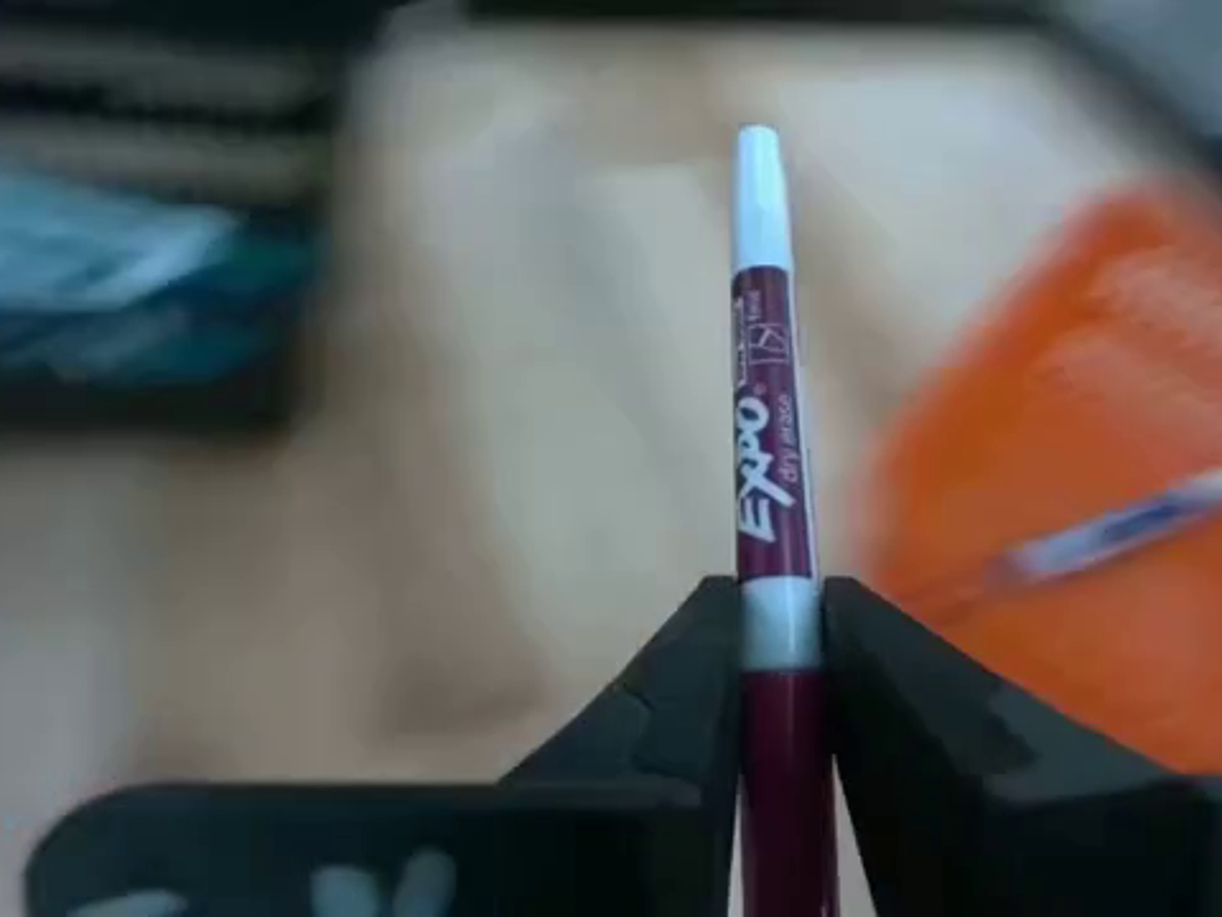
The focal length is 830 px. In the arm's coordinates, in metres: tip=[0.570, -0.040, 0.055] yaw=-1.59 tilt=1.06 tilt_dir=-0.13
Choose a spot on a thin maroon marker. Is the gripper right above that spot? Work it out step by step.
Thin maroon marker: pixel (765, 383)
Going straight down, the gripper lands at: (781, 606)
Error right in the image ≈ -0.005 m
Error up in the image ≈ 0.027 m
Image right, in the arm's axes = (cos(yaw), sin(yaw)) = (cos(-1.59), sin(-1.59)) = (-0.019, -1.000)
Image up, in the arm's axes = (-sin(yaw), cos(yaw)) = (1.000, -0.019)
Move = error right × image right + error up × image up = -0.005 × (-0.019, -1.000) + 0.027 × (1.000, -0.019) = (0.027, 0.004) m
Goal = tip + move = (0.570, -0.040) + (0.027, 0.004) = (0.597, -0.036) m
Length of the move = √(0.027² + 0.004²) = 0.027 m
Lined up (within 0.02 m)? 0.027 ≥ 0.02, so no
